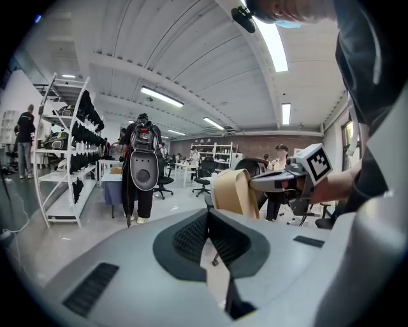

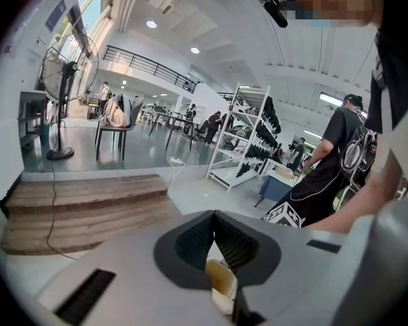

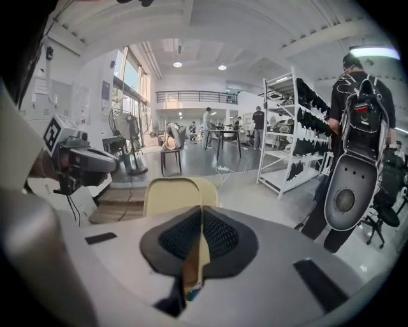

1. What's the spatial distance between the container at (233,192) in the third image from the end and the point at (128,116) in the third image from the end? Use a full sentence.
Taking depth into account, the container at (233,192) in the third image from the end and the point at (128,116) in the third image from the end are 582.0 centimeters apart.
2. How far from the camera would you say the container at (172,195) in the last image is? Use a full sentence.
Relative to the camera, the container at (172,195) in the last image sits at a depth of 14.1 centimeters.
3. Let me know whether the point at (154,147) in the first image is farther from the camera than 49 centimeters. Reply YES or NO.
YES
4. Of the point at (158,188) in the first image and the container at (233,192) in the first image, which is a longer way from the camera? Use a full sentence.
Of the point at (158,188) in the first image and the container at (233,192) in the first image, the one with the larger depth is the point at (158,188) in the first image.
